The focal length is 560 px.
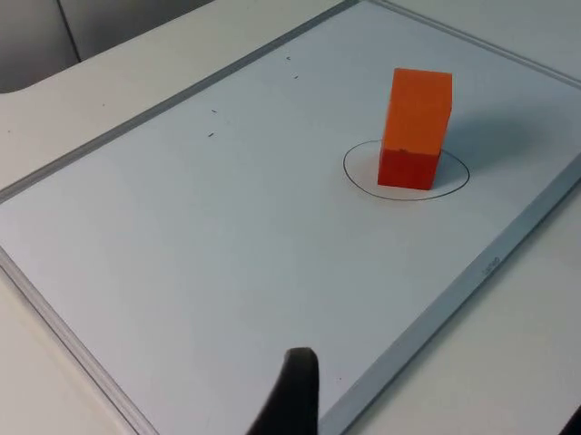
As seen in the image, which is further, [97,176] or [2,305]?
[97,176]

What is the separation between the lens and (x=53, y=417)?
40.0cm

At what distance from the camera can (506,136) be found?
58.0 cm

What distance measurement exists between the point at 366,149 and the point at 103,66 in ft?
1.191

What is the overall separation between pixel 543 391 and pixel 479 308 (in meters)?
0.076

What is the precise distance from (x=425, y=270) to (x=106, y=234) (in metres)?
0.286

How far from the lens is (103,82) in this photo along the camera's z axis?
2.235ft

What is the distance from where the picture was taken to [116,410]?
401mm

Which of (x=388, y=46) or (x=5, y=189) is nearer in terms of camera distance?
(x=5, y=189)

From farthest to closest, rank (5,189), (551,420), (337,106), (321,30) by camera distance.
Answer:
(321,30), (337,106), (5,189), (551,420)

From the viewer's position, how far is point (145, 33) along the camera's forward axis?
0.755 metres

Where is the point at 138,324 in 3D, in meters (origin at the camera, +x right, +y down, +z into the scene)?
(-0.124, 0.078, 0.445)

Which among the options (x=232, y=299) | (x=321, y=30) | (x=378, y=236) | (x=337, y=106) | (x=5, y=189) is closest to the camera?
(x=232, y=299)

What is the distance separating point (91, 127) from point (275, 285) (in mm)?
307

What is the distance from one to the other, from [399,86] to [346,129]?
0.427 ft

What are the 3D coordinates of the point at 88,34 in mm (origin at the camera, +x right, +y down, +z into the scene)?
(-280, -263, 767)

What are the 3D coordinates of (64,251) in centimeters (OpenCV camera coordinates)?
(-20.4, 2.1, 49.8)

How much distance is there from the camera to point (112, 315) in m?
0.452

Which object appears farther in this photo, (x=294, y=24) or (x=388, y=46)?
(x=294, y=24)

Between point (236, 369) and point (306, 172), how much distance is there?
0.218 metres

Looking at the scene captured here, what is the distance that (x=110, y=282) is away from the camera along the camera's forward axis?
1.554ft

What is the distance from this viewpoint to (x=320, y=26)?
0.740 m

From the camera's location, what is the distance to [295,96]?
638 millimetres
